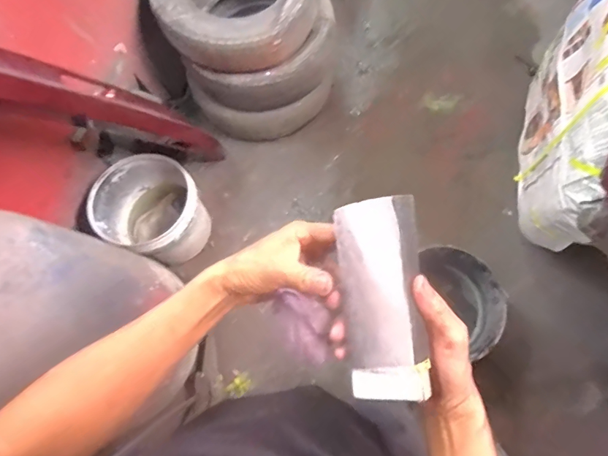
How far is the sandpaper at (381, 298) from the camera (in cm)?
37.0
